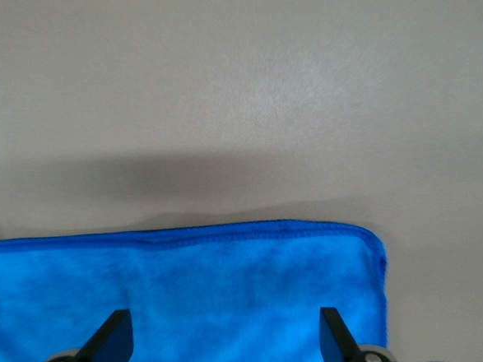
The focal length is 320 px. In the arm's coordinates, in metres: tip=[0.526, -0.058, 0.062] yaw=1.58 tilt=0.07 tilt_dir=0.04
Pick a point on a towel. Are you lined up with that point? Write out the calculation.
Towel: at (224, 299)
Where the gripper would land: (230, 268)
Gap right in the picture ≈ -0.005 m
Gap up in the picture ≈ -0.024 m
Picture right, in the arm's axes = (cos(yaw), sin(yaw)) = (cos(1.58), sin(1.58)) = (-0.009, 1.000)
Picture up, in the arm's axes = (-sin(yaw), cos(yaw)) = (-1.000, -0.009)
Move = gap right × picture right + gap up × picture up = -0.005 × (-0.009, 1.000) + (-0.024) × (-1.000, -0.009) = (0.024, -0.005) m
Goal = tip + move = (0.526, -0.058) + (0.024, -0.005) = (0.550, -0.063) m
Length of the move = √(0.024² + (-0.005)²) = 0.025 m
Lined up (within 0.02 m)? 0.025 ≥ 0.02, so no
